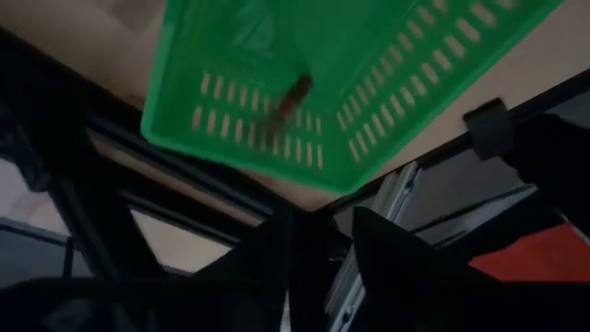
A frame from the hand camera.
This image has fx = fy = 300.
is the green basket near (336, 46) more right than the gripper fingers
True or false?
true
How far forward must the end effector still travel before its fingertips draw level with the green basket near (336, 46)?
3.1 inches
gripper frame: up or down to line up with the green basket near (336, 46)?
up
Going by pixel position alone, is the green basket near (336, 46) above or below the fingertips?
above
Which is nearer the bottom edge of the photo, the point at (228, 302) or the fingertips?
the point at (228, 302)
